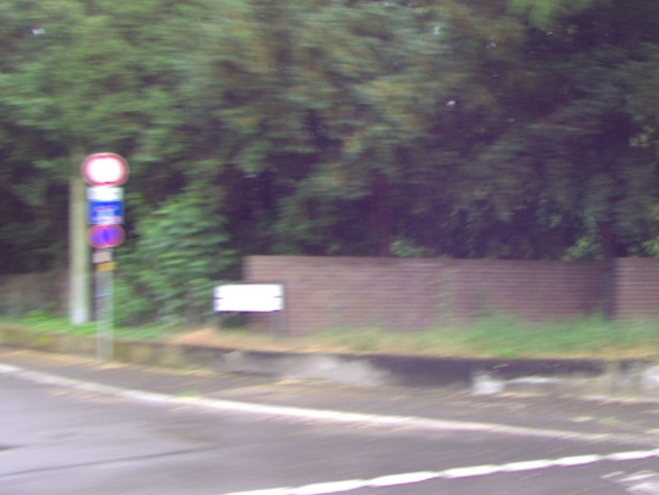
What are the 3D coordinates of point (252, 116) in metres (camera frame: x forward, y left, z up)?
(14.75, 1.19, 2.01)

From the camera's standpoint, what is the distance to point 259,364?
48.3 feet

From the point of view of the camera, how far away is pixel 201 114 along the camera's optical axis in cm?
1736

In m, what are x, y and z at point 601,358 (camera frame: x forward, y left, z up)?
(12.56, -3.96, -1.55)

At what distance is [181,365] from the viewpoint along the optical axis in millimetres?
15740

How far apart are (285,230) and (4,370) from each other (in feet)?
18.8

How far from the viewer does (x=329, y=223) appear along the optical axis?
56.4 ft

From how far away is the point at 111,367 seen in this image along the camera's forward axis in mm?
16313

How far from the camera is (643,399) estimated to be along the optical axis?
1239cm

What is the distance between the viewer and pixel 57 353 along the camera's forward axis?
19.4 m

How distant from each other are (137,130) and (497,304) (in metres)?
7.51

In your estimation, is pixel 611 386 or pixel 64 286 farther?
pixel 64 286

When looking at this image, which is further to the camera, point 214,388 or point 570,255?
point 570,255

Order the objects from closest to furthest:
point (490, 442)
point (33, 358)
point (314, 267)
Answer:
point (490, 442) < point (314, 267) < point (33, 358)

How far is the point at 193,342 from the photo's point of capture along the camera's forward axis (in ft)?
51.4

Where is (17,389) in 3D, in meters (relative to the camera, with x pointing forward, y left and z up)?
(14.38, 4.74, -2.12)

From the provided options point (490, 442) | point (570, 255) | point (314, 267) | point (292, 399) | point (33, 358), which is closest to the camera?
point (490, 442)

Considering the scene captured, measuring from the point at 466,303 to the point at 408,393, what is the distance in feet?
15.1

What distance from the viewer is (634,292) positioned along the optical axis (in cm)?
1567

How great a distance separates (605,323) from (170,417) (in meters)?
7.19

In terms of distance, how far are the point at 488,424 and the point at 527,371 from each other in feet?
8.68

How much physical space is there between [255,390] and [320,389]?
945 millimetres

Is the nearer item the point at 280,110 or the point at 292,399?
the point at 292,399
